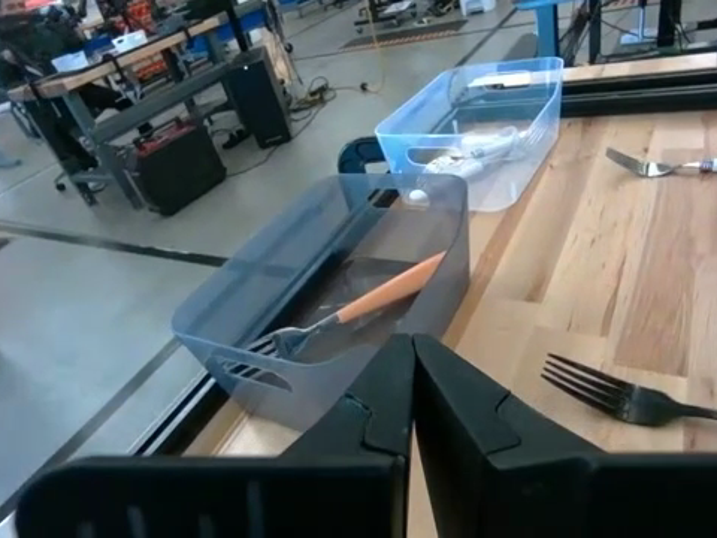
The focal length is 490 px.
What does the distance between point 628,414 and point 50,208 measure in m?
4.223

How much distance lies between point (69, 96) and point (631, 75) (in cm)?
309.6

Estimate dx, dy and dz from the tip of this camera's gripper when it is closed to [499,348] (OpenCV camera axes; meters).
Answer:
(0.082, 0.033, 0.211)

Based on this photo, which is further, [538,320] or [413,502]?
[538,320]

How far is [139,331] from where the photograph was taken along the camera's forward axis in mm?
2008

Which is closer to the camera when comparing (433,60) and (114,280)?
(114,280)

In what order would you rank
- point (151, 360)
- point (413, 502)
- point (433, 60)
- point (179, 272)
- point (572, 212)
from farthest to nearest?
point (433, 60), point (179, 272), point (151, 360), point (572, 212), point (413, 502)

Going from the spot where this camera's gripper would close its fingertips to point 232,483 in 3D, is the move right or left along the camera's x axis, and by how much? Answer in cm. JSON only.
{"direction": "left", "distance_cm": 2.2}

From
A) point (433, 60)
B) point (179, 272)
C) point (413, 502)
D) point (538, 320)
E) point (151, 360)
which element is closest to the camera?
point (413, 502)

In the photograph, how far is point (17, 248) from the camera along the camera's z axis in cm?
316.0

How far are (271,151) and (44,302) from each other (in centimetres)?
169.2

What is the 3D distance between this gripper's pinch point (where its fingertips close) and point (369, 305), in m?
0.259

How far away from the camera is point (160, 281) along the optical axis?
91.22 inches

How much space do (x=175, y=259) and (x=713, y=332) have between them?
2.463 meters

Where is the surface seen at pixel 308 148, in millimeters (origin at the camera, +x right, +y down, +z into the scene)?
(-333, -803, 3256)

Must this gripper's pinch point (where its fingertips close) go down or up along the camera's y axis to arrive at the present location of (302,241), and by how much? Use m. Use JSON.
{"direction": "up", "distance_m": 0.044}

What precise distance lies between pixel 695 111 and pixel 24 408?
2164 millimetres

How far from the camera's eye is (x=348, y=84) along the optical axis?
13.885ft

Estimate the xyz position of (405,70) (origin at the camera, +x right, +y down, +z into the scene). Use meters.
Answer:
(0.404, -1.695, 4.146)

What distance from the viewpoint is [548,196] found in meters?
0.452

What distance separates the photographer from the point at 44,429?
1672 mm

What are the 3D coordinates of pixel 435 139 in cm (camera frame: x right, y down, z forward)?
(7.0, -11.8, 44.2)

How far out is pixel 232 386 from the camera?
31.0 centimetres

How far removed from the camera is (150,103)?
3.175 meters

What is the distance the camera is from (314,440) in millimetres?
61

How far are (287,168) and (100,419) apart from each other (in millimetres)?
1887

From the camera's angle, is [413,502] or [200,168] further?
[200,168]
